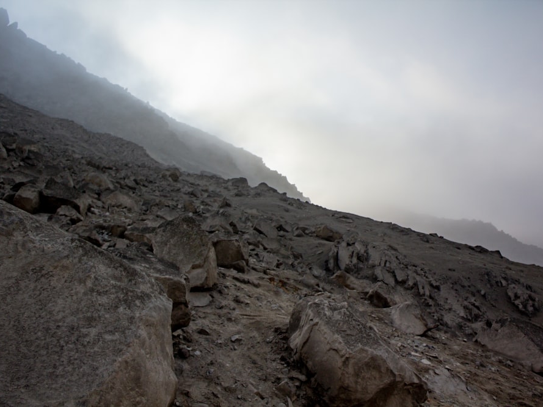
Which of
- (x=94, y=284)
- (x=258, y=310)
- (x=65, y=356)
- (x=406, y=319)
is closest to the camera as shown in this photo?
(x=65, y=356)

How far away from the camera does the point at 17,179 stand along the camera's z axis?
7.81m

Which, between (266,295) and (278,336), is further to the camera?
(266,295)

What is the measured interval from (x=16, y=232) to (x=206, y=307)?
238cm

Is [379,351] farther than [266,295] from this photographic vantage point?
No

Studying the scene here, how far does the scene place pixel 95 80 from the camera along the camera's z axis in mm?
55887

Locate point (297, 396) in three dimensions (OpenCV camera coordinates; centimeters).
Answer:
(22, 163, 271)

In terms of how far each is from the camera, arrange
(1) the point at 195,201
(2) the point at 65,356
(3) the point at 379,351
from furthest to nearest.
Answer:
(1) the point at 195,201 > (3) the point at 379,351 > (2) the point at 65,356

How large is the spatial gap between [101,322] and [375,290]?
238 inches

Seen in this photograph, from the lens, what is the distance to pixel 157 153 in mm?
38526

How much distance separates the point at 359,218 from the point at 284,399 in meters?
17.7

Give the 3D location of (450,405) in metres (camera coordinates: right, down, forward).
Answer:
(1.88, 2.12, 3.31)

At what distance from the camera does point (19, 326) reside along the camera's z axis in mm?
1780

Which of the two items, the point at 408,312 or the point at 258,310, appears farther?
the point at 408,312

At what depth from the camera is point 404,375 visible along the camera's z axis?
2720mm

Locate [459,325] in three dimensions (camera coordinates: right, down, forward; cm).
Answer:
(487, 317, 818)

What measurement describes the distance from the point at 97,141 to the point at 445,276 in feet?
81.2

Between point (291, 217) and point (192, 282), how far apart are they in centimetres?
1244

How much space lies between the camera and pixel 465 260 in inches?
489

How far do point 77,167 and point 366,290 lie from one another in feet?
37.5

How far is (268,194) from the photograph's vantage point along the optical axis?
2194cm

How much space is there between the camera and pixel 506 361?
17.4 feet

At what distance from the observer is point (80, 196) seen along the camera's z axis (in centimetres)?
683
